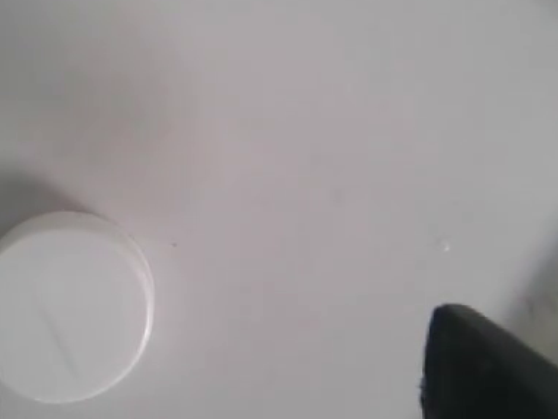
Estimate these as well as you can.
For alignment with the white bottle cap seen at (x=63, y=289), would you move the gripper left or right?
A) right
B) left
B)
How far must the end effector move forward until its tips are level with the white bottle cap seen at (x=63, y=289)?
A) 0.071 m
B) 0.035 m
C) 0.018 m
B)
